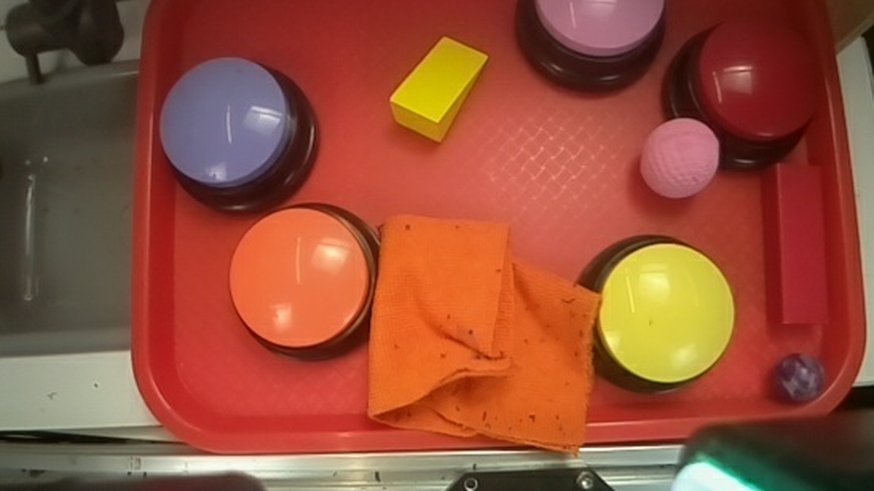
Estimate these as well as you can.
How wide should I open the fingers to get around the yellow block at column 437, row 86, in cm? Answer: 3
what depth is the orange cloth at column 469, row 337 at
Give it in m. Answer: 0.26
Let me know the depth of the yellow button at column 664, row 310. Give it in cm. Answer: 27
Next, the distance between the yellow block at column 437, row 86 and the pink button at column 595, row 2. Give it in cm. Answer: 10
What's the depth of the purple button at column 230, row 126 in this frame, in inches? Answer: 11
